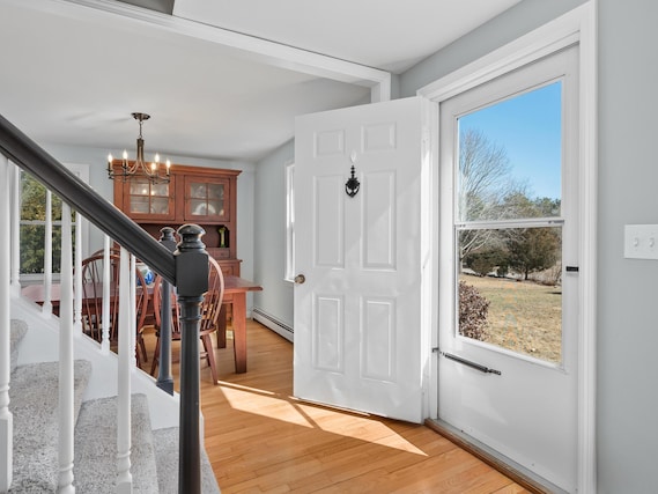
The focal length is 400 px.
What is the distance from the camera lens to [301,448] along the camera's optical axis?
220 centimetres

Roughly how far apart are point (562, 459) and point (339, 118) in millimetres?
2240

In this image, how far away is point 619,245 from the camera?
1573mm

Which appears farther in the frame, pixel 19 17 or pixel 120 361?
pixel 19 17

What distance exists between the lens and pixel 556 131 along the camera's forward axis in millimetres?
1891

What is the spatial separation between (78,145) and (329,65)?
3.84 meters

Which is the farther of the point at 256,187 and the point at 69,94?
the point at 256,187

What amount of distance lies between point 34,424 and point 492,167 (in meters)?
2.27

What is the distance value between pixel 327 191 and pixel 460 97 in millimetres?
997

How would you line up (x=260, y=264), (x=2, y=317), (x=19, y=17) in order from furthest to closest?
1. (x=260, y=264)
2. (x=19, y=17)
3. (x=2, y=317)

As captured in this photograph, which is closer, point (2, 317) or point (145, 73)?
point (2, 317)

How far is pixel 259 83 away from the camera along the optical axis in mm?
3080

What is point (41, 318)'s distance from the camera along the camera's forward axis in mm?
1692

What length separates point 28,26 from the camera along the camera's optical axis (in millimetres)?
2268

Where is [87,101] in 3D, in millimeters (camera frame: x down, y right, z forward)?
(-1239, -2055, 3439)

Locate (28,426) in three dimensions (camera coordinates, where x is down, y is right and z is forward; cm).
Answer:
(53, -90, 121)

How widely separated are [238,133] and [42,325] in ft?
10.3

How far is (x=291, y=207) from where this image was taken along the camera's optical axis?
185 inches

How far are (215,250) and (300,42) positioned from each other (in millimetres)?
3722

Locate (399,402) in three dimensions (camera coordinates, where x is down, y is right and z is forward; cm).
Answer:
(96, 44, 249)

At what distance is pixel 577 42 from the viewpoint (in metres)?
1.74

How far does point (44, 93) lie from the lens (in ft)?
10.7

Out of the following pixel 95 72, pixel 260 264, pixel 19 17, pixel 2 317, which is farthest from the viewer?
pixel 260 264
